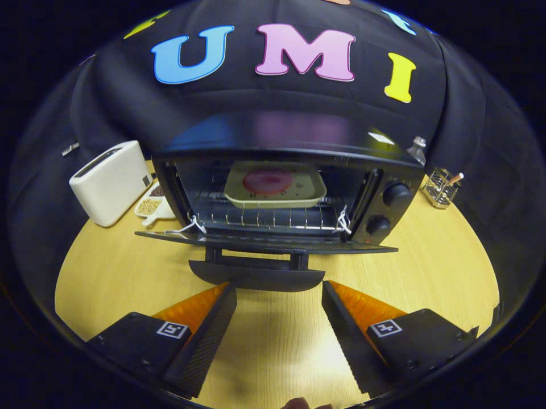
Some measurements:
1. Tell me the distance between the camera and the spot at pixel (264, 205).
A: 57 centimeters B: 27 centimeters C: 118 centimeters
B: 27 centimeters
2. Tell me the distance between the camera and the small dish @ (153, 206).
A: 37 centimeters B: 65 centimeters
A: 37 centimeters
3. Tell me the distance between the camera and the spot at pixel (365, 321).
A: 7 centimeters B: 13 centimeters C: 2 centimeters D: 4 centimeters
A: 7 centimeters
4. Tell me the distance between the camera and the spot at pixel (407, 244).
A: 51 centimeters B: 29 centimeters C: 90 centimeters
B: 29 centimeters
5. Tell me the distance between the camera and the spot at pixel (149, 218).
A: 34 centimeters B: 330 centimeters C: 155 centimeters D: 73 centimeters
A: 34 centimeters
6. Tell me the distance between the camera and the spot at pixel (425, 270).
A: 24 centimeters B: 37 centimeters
A: 24 centimeters
